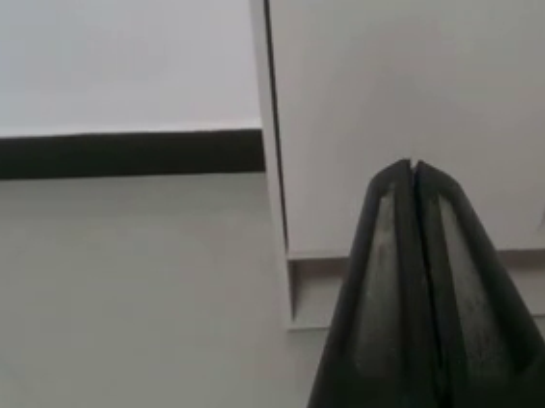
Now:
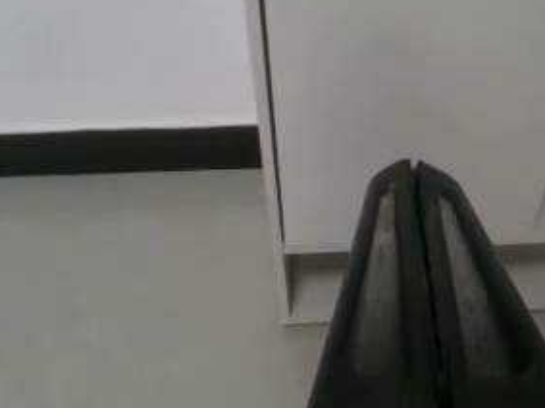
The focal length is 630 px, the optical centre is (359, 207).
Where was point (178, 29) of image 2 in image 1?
[181, 33]
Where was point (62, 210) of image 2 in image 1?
[64, 214]
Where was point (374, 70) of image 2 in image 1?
[380, 74]
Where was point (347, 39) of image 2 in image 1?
[353, 43]
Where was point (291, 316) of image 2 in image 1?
[294, 321]
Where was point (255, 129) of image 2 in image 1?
[259, 133]
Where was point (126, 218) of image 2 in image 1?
[128, 222]
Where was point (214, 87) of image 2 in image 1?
[217, 91]
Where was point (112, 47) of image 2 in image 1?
[115, 50]
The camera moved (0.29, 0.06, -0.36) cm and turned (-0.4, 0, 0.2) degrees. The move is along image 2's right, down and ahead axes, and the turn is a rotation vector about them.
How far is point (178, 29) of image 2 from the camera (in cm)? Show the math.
Match in image 1: (181, 33)
Lens distortion: small
With the camera's turn undone = (181, 33) rotated by (0.4, 0, -0.2) degrees = (180, 29)
Shift in x = 180 - 178 = 2 px, too small to triangulate
Depth by eye ≈ 62.6 cm
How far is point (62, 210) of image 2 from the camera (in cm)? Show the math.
Match in image 1: (64, 214)
Lens distortion: small
With the camera's turn undone = (64, 214) rotated by (0.4, 0, -0.2) degrees = (64, 211)
Shift in x = 64 - 62 = 2 px, too small to triangulate
Depth by eye ≈ 70.3 cm
